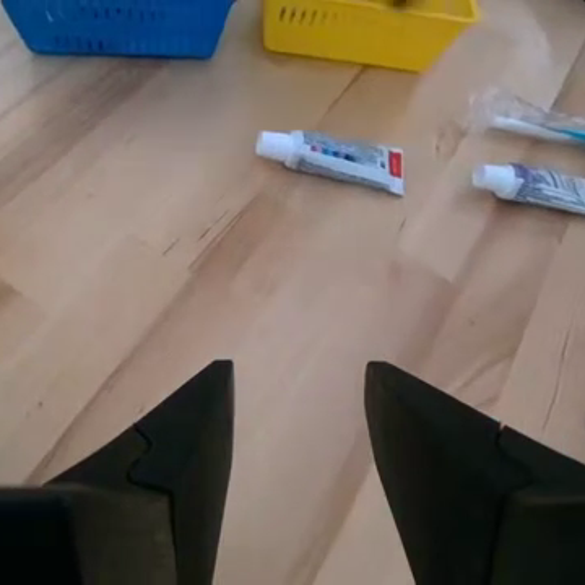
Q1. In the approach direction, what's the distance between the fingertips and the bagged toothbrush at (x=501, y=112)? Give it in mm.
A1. Approximately 328 millimetres.

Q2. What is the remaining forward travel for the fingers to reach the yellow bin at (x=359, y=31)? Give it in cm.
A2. Close to 31.5 centimetres.

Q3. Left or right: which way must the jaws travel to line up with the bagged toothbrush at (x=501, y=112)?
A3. That's right.

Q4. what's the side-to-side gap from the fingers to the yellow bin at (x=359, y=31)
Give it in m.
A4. Looks like 0.063 metres to the right.

